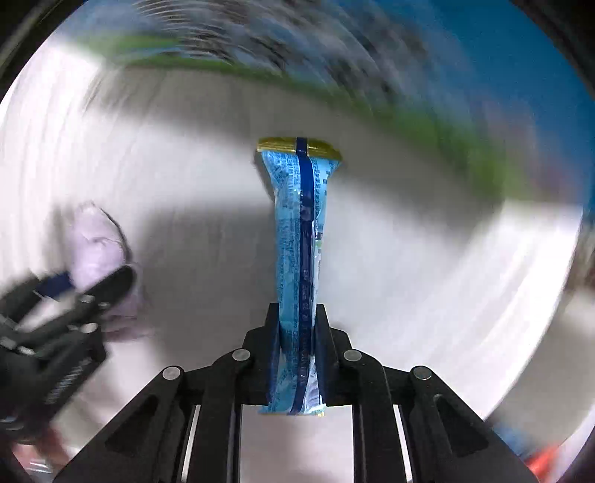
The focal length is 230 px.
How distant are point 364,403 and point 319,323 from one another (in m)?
0.046

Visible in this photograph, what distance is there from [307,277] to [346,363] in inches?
1.41

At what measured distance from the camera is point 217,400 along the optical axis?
47mm

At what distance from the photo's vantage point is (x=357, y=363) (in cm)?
6.5

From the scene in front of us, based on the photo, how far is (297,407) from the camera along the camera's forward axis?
0.099m

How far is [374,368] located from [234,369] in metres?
0.043

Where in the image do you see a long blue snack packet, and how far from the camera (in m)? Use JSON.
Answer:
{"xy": [299, 242], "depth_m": 0.085}

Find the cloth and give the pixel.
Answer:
[99, 245]

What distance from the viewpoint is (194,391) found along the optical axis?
54 mm

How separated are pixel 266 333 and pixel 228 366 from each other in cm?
2.6

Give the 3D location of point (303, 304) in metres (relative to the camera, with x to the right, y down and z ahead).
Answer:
(0.002, 0.021, 0.089)

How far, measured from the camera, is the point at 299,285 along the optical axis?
0.088 metres

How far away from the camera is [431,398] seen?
4.7 centimetres

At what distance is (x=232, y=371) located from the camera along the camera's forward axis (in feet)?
0.197

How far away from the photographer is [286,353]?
92 millimetres

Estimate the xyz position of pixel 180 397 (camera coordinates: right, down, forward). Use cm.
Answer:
(-3.5, 4.3, 5.0)
